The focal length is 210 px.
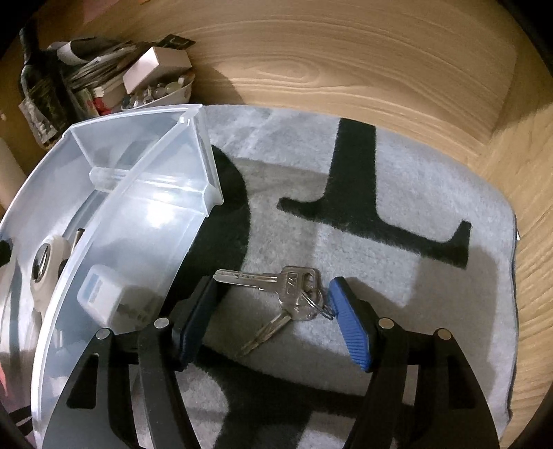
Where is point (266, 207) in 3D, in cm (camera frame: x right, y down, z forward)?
(-0.3, -1.5, 14.9)

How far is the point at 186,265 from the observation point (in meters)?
0.12

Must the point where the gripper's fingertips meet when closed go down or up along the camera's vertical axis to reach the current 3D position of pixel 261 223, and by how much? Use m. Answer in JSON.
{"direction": "up", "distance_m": 0.041}

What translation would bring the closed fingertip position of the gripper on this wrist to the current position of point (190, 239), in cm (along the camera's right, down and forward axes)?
(-5.4, -3.0, 0.6)

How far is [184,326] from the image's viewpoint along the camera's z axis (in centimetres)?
6.9

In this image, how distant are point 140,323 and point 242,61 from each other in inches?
11.73

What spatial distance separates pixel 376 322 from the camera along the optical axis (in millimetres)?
72

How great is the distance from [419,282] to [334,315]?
0.07 metres

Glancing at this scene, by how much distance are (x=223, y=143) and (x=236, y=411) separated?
0.680ft

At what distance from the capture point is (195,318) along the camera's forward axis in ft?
0.25

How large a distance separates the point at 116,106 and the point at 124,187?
271 mm

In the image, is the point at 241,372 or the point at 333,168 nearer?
the point at 241,372

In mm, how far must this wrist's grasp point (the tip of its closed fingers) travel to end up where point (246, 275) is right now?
21

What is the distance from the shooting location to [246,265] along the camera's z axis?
0.415ft

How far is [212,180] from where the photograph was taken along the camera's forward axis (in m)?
0.13

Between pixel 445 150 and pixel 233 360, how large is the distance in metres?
0.33

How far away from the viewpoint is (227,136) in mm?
192

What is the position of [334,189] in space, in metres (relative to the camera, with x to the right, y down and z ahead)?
(0.049, -0.031, 0.157)

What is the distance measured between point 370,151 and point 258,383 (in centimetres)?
20.6

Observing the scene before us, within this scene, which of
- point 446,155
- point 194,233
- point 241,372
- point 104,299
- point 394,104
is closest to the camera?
point 104,299

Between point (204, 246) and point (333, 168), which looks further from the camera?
point (333, 168)

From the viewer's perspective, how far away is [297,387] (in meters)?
0.09

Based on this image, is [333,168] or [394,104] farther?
[394,104]

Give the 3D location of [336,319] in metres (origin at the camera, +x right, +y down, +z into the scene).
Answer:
(0.034, 0.046, 0.099)

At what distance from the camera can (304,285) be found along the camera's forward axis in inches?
4.50

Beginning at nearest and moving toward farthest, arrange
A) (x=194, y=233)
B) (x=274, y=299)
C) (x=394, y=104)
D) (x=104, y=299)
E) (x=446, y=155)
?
(x=104, y=299), (x=274, y=299), (x=194, y=233), (x=446, y=155), (x=394, y=104)

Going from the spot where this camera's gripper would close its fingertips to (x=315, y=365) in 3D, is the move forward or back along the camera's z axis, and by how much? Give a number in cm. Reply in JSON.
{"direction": "back", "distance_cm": 3.6}
